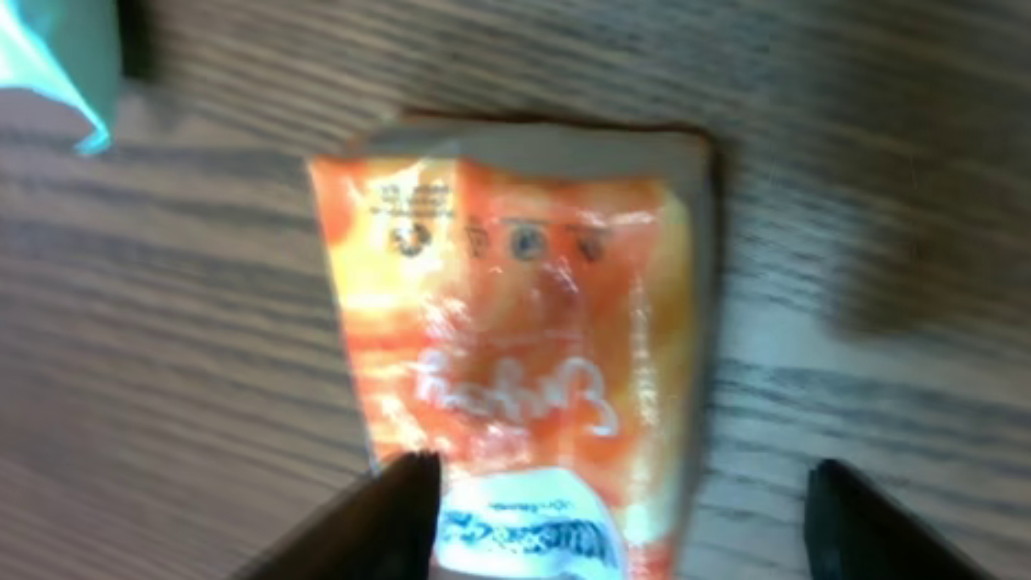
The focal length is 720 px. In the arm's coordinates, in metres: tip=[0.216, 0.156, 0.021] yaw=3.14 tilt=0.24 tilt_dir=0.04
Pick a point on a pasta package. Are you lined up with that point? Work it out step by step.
Pasta package: at (519, 231)
Spot straight below the gripper: (631, 461)
Offset right in the picture ≈ -0.015 m
Offset up in the picture ≈ 0.034 m
Picture right, in the arm's axes = (cos(yaw), sin(yaw)) = (cos(3.14), sin(3.14)) = (-1.000, 0.002)
Picture up, in the arm's axes = (-sin(yaw), cos(yaw)) = (-0.002, -1.000)
Move = offset right · picture right + offset up · picture up = -0.015 · (-1.000, 0.002) + 0.034 · (-0.002, -1.000) = (0.015, -0.034) m
New position = tip + move = (0.216, 0.156) + (0.015, -0.034) = (0.231, 0.122) m
Distance to move = √(0.015² + (-0.034)²) = 0.037 m
Lined up (within 0.02 m)? 0.037 ≥ 0.02, so no
